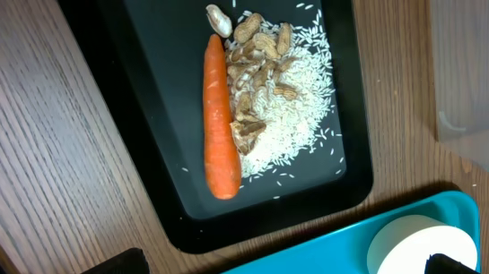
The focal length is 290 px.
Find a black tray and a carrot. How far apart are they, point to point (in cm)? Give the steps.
Black tray: pixel (141, 36), depth ≈ 22.4 cm
Carrot: pixel (221, 153), depth ≈ 24.2 cm
Difference in the image plane ≈ 10.8 cm
Depth difference = 24.2 - 22.4 = 1.8 cm
Straight-line distance = sqrt(difference in the image plane^2 + depth difference^2) = sqrt(10.8^2 + 1.8^2) = 10.9 cm
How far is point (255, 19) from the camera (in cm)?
22.7
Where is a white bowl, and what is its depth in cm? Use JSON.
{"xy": [416, 237], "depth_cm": 29.4}
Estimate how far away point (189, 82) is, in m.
0.243
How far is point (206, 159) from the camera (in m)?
0.247
